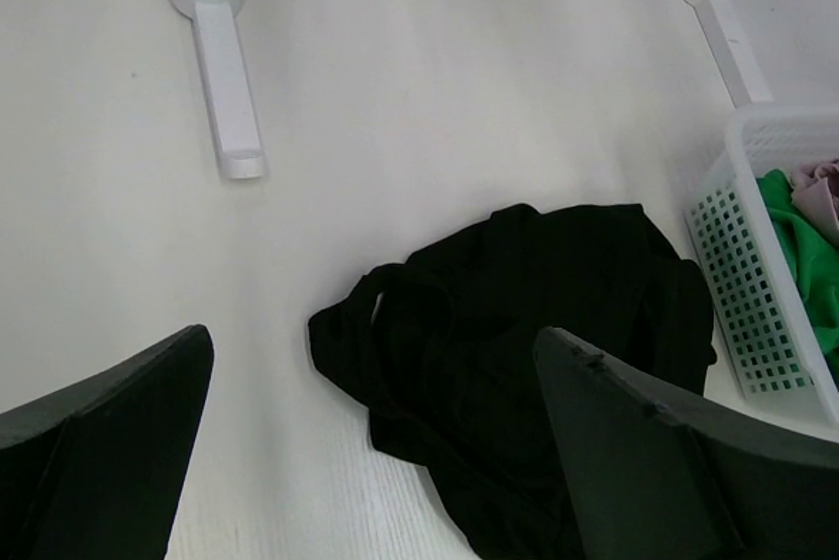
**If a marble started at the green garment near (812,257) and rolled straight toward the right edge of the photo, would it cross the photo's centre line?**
no

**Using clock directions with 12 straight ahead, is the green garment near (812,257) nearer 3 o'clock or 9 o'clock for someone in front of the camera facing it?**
9 o'clock

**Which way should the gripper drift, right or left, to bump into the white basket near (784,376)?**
right

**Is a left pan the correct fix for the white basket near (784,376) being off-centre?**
no

